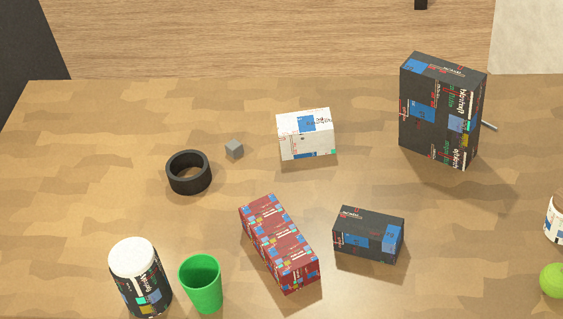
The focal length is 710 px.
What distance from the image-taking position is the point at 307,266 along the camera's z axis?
130.3 cm

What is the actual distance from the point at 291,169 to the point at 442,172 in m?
0.327

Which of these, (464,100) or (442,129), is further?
(442,129)

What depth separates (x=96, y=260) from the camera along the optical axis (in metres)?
1.441

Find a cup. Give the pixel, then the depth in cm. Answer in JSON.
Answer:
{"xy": [201, 276], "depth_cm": 133.3}

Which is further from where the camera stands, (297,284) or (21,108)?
(21,108)

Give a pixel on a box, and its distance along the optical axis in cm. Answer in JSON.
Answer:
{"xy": [279, 244], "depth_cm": 133.7}

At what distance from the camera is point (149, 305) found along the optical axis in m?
1.297

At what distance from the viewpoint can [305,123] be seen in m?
1.541

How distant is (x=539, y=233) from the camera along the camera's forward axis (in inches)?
53.91

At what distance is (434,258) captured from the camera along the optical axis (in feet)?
4.446

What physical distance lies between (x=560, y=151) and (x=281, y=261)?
663 mm

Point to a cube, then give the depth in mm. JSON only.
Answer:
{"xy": [234, 148], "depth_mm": 1581}

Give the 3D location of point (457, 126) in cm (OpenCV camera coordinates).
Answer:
(35.6, -6.6, 142.3)

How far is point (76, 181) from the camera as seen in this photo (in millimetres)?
1604

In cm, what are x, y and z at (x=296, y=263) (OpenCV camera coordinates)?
(2.8, 19.2, 130.3)

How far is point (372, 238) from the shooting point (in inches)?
51.96

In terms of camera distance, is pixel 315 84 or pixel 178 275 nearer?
pixel 178 275

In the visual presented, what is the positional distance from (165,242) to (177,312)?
0.573 ft

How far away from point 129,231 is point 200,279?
9.24 inches
